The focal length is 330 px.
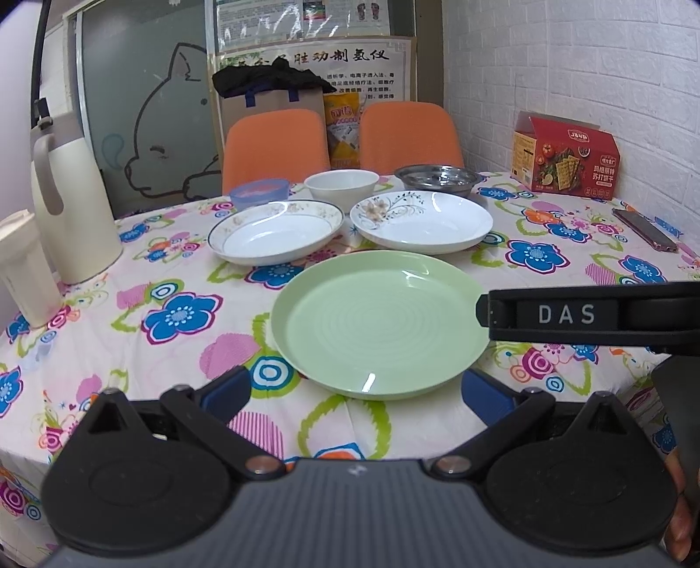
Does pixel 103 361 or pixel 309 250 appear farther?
pixel 309 250

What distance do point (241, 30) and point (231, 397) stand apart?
1.608 metres

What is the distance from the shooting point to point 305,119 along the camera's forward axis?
3.106 ft

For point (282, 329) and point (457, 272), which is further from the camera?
point (457, 272)

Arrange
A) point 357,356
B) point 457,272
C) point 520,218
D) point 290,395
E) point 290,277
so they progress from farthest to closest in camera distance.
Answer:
point 520,218 > point 290,277 > point 457,272 > point 357,356 > point 290,395

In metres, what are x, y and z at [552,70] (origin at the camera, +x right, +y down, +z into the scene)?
(0.534, -0.616, 0.637)

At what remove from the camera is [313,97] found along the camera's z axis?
45.39 inches

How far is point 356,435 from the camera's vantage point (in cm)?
18.7

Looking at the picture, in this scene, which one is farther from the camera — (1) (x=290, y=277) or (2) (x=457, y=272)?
(1) (x=290, y=277)

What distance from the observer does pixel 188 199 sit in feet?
4.883

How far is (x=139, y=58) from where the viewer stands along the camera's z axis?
3.288ft

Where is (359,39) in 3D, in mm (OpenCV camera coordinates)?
(-10, -1143, 1158)

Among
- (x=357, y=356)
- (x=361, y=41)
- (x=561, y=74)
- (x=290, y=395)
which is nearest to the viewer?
(x=290, y=395)

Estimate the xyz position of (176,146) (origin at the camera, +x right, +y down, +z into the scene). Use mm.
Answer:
(-926, -721, 1323)

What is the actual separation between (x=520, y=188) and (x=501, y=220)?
0.211 meters

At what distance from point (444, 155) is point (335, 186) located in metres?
0.695

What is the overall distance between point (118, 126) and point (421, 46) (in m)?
1.575

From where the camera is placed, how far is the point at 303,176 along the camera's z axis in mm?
990

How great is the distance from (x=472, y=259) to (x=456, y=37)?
1.319m

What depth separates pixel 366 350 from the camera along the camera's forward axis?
24.9cm

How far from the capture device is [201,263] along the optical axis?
381mm

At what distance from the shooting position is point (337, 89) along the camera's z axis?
129.7 cm

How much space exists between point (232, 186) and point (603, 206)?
3.443 ft
